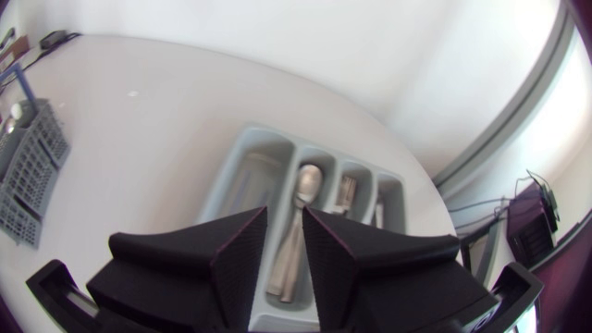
Q: Find the distance between the spoon near (x=310, y=183) and the camera.
A: Around 12.3 inches
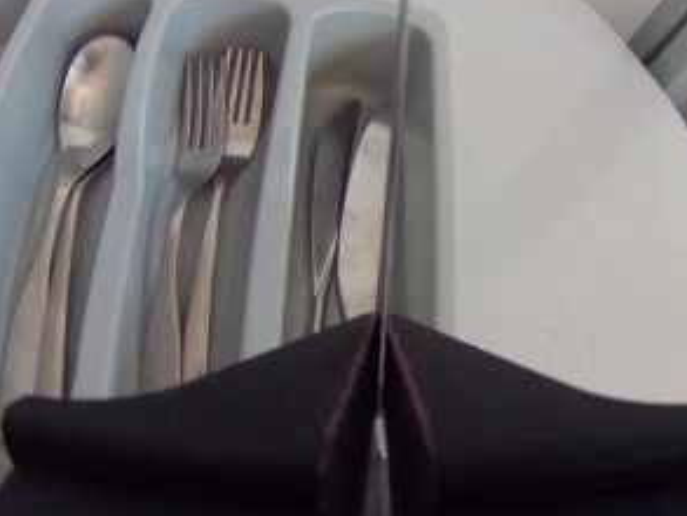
Q: Find the distance between the spoon near (x=83, y=120) and the camera.
A: Around 8.9 inches
